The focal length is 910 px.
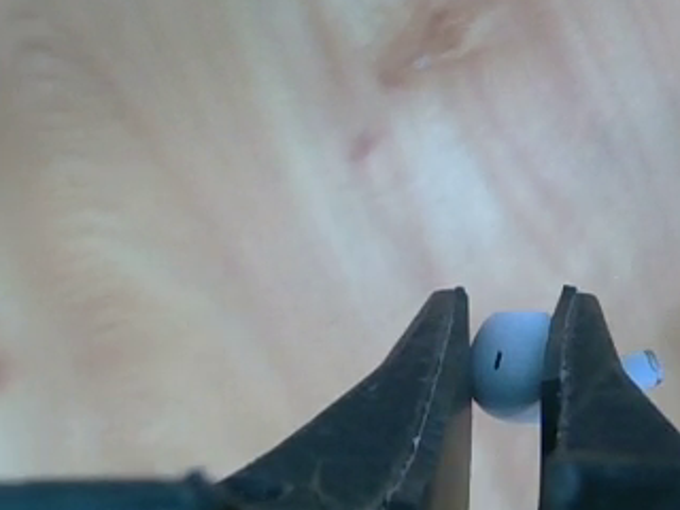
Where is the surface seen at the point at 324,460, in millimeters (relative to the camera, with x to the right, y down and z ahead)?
(-1, 18, 83)

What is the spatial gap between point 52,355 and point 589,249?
165 millimetres

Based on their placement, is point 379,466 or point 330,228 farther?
point 330,228

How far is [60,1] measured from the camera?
290 mm

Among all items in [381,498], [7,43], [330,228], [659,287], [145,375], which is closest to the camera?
[381,498]

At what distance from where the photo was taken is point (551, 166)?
0.22 m

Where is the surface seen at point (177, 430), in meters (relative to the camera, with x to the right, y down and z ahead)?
(-0.043, 0.048, 0.271)

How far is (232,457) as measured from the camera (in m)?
0.26

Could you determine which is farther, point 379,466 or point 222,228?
point 222,228

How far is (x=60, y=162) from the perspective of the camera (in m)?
0.29

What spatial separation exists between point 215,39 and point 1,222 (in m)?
0.09

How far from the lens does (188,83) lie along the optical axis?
268mm

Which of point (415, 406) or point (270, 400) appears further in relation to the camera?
point (270, 400)

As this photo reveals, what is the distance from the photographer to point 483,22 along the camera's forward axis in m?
0.22

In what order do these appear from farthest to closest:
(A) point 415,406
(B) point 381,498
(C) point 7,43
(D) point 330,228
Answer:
(C) point 7,43 > (D) point 330,228 > (A) point 415,406 > (B) point 381,498

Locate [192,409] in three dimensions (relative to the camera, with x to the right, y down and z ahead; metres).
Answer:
(-0.039, 0.042, 0.268)

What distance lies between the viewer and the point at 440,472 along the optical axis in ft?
0.26

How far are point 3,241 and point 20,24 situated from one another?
6.6 centimetres

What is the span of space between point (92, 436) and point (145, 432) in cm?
1.9

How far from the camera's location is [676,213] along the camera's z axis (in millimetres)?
201

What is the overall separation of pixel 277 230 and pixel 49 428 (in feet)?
0.31

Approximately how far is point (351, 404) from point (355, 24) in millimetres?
162

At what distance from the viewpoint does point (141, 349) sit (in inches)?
10.89
